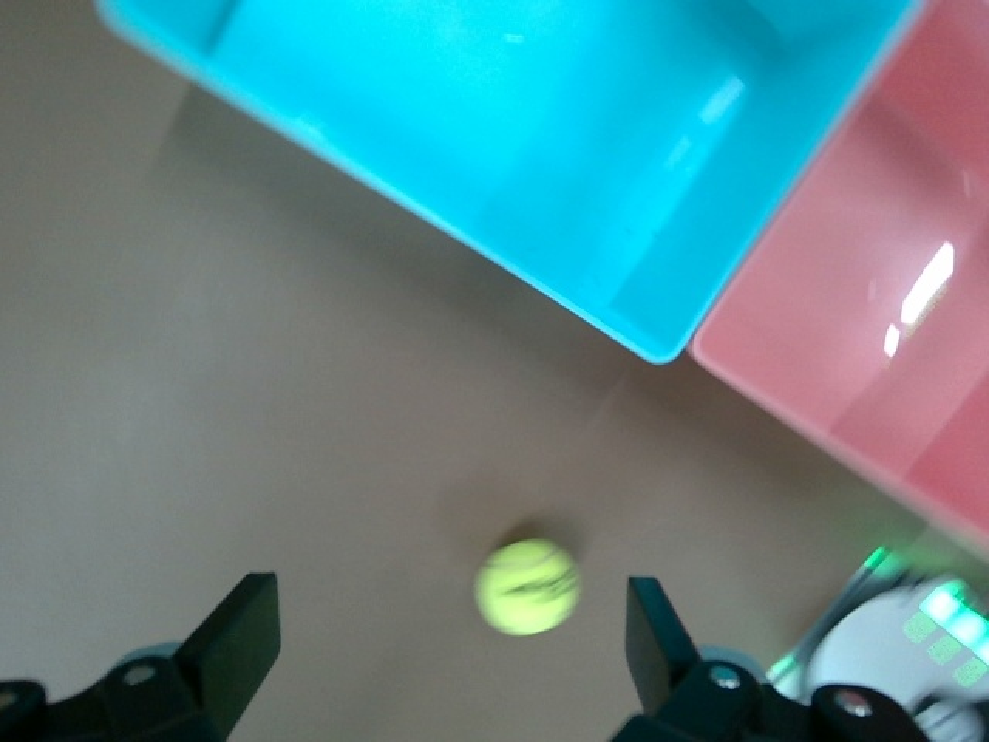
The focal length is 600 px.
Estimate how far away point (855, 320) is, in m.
0.469
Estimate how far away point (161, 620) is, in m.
0.450
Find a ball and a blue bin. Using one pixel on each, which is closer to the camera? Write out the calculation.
Ball: at (529, 588), depth ≈ 44.3 cm
Blue bin: at (510, 139), depth ≈ 39.1 cm
Depths: 39.1 < 44.3
Closer to the camera: blue bin
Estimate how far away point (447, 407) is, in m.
0.437
